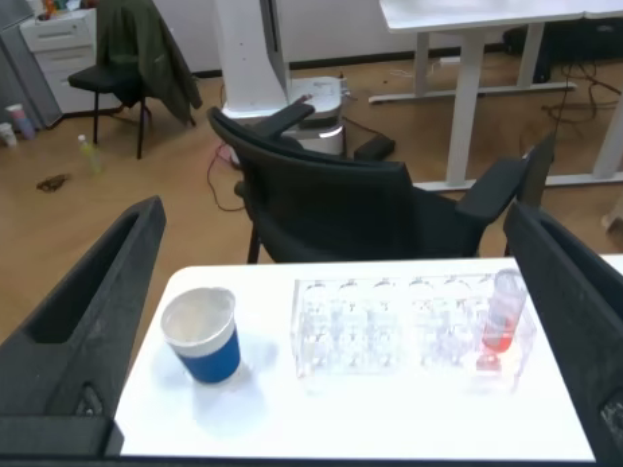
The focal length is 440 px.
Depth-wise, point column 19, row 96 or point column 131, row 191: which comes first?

Point column 131, row 191.

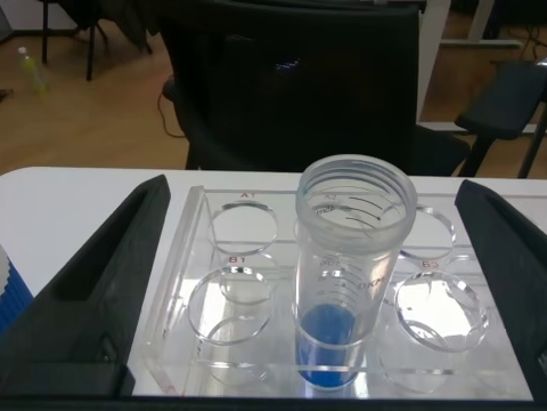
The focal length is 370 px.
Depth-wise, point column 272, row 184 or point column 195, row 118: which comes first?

Point column 272, row 184.

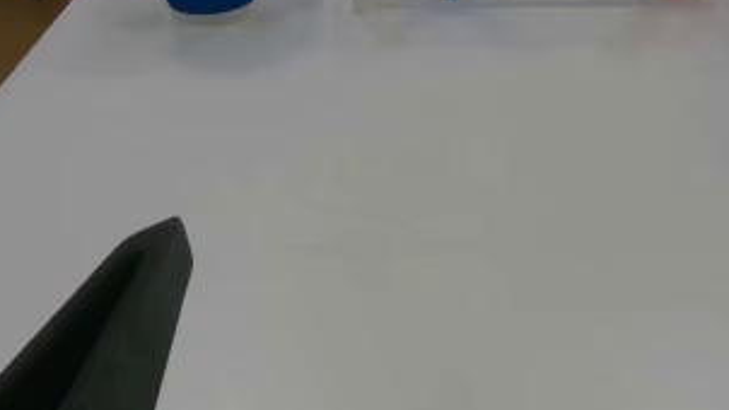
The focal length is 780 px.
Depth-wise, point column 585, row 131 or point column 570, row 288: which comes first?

Point column 570, row 288.

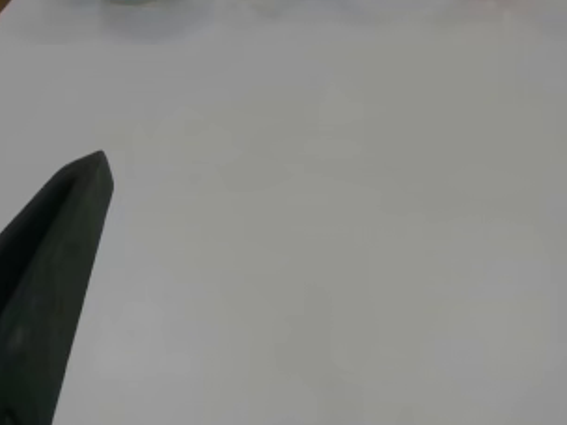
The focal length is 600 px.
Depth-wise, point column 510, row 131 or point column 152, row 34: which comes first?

Point column 510, row 131.

